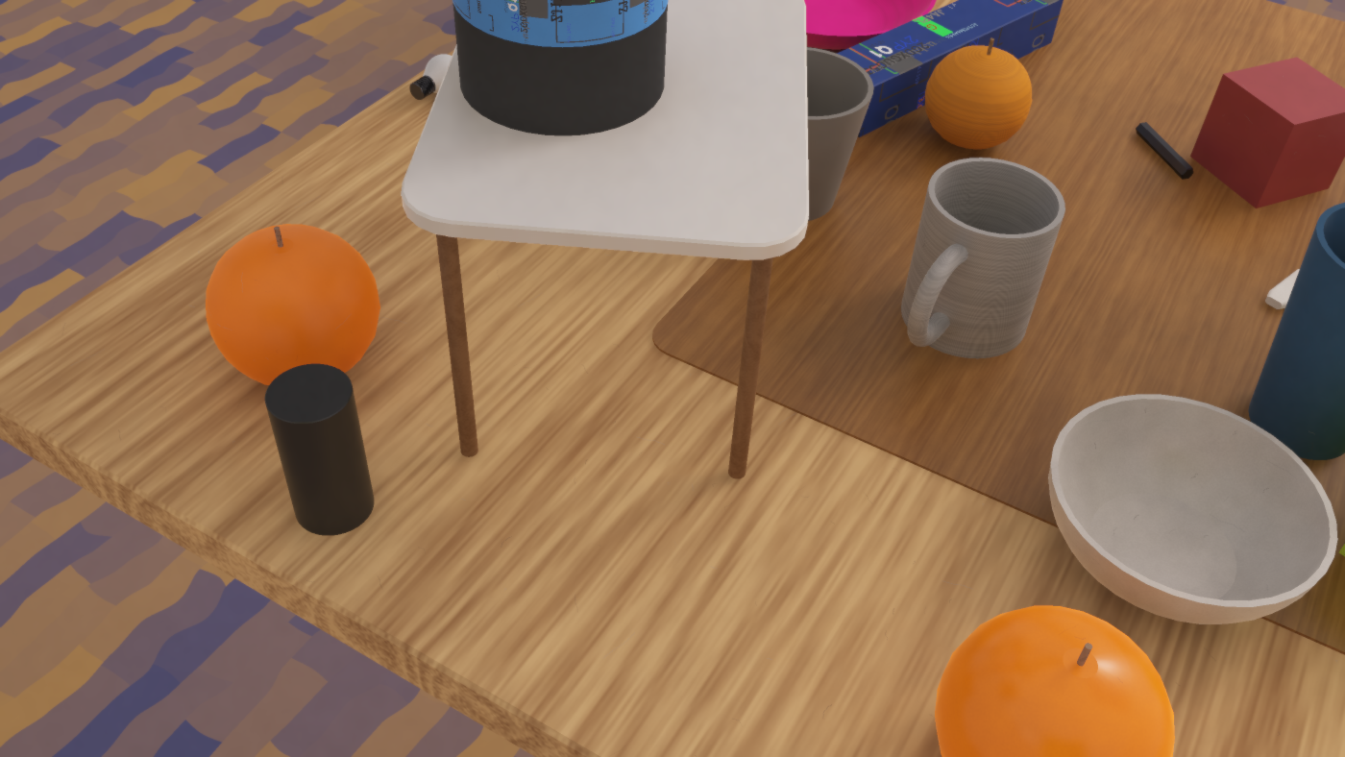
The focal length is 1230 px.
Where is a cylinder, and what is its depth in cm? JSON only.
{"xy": [321, 448], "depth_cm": 50.0}
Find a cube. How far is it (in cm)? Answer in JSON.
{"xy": [1274, 132], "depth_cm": 71.7}
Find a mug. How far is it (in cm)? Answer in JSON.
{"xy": [979, 259], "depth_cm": 59.4}
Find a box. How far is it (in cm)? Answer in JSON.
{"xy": [938, 36], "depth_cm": 80.5}
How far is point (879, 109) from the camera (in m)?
0.776
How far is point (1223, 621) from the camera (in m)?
0.490
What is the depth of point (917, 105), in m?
0.805
